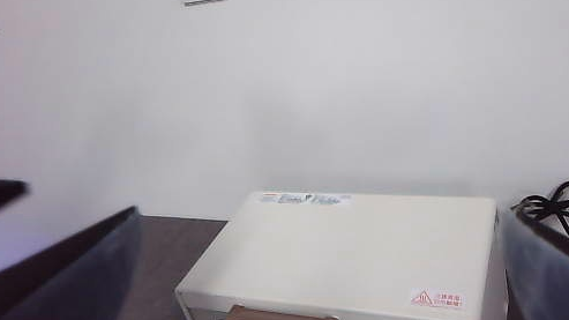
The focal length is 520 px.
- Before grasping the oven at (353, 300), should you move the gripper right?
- Yes.
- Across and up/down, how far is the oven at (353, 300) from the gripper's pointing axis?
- 0.028 metres right, then 0.306 metres down.
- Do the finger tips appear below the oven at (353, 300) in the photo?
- No.
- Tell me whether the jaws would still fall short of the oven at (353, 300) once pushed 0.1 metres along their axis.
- Yes.
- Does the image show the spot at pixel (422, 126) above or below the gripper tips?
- Above.
